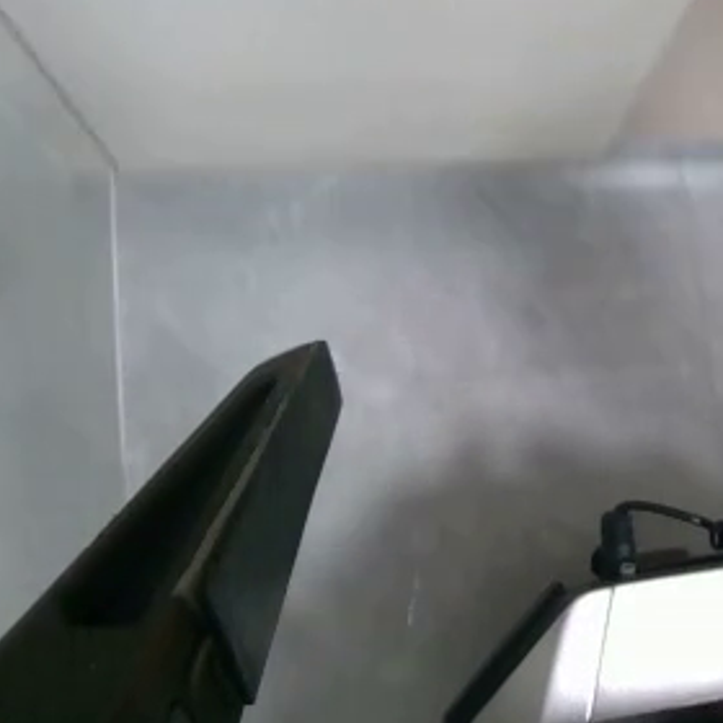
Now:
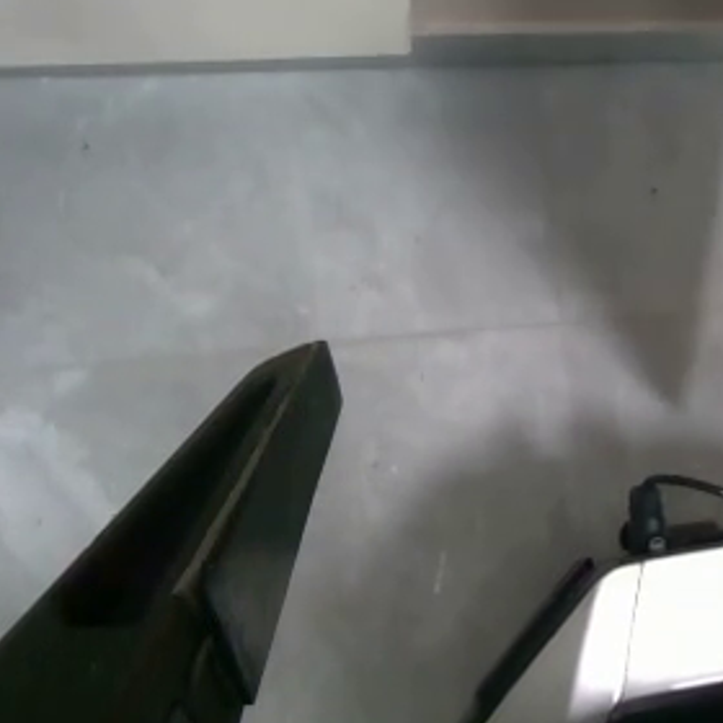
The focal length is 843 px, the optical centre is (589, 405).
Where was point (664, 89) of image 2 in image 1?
out of view
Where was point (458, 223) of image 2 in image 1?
[620, 310]
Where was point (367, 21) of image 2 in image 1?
[576, 132]
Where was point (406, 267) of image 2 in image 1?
[573, 352]
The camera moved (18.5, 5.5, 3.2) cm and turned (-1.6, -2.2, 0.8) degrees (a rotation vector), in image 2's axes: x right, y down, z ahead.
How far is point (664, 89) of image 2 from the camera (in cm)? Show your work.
Match in image 1: out of view, so can't triangulate
Depth by eye ≈ 85.5 cm
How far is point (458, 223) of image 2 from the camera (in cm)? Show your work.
Match in image 1: (620, 310)
Lens distortion: small
Without the rotation = (620, 310) rotated by (1.6, 2.2, -0.8) degrees = (651, 285)
Disparity in x = 651 - 458 = 193 px
Pixels from centre = 651 - 589 = 62 px
Depth = (focal length * move right - pixels from centre * move ahead) / disparity = (843 * 18.5 - 62 * 3.2) / 193 = (15595.5 - 198.4) / 193 = 15397.1 / 193 = 79.8 cm
